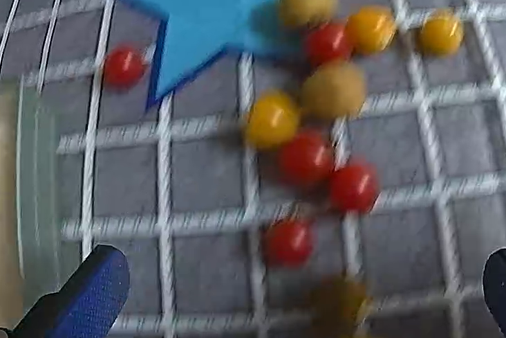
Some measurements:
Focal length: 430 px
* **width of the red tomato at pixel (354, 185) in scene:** 20 millimetres
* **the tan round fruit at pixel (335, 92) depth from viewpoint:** 179 millimetres
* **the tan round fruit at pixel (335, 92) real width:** 29 millimetres
